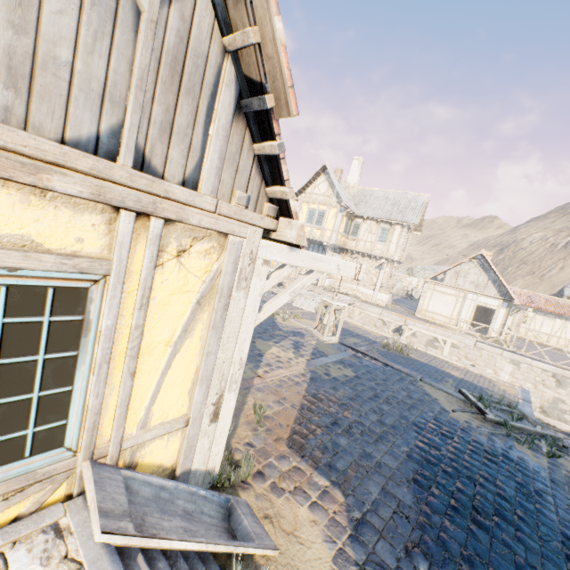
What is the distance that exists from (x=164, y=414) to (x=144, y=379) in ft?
1.52

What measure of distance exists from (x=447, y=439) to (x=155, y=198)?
21.7ft

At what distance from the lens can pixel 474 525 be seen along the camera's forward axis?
371 centimetres

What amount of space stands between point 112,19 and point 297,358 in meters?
7.30

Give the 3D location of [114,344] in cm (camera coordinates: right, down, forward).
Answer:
(-123, 43, 205)

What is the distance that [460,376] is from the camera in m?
10.1

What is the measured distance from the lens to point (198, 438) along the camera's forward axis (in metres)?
2.91

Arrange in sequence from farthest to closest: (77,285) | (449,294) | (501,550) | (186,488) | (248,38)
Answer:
(449,294) > (501,550) > (186,488) > (248,38) > (77,285)

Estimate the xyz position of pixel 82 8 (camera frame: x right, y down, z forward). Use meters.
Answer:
(-1.05, -1.43, 1.48)

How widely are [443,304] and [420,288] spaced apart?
18.9m

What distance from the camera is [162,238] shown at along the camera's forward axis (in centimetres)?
210

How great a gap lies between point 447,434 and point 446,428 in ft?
0.77

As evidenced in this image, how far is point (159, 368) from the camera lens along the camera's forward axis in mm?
2387

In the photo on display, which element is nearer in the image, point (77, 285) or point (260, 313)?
point (77, 285)

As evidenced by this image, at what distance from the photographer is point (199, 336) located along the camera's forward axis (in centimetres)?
260

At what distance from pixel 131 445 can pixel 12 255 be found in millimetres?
1725

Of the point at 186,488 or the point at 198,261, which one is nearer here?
the point at 198,261

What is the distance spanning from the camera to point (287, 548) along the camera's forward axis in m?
2.85

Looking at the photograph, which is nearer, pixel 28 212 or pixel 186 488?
pixel 28 212

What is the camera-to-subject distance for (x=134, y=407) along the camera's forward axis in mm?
2311

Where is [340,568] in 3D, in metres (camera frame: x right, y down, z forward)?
(0.54, 2.77, 2.78)

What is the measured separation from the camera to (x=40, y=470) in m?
1.89

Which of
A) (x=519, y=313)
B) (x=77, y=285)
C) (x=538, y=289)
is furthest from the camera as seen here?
(x=538, y=289)
